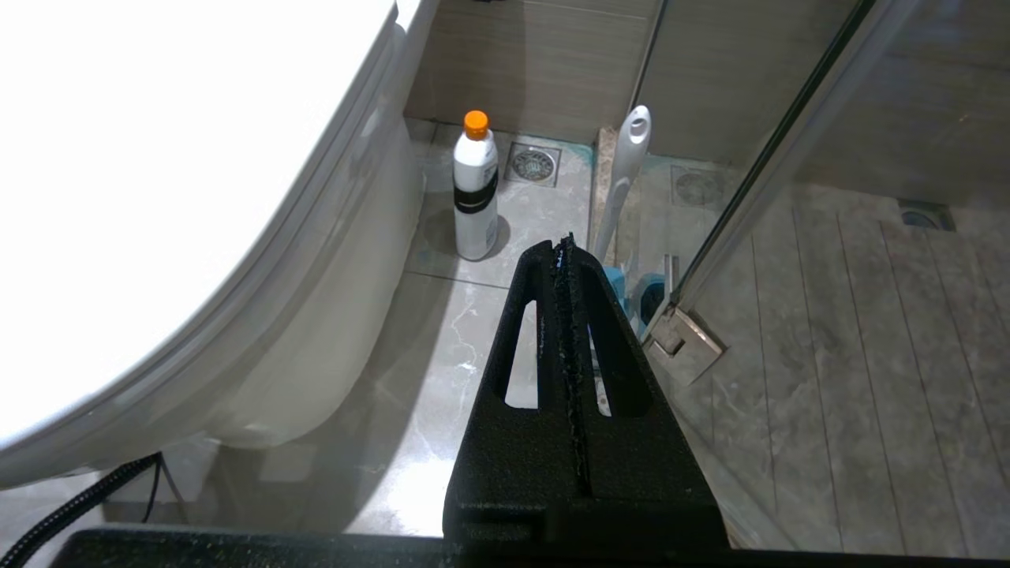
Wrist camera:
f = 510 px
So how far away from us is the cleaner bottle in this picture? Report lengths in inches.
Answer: 27.6 inches
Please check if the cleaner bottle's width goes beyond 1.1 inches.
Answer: yes
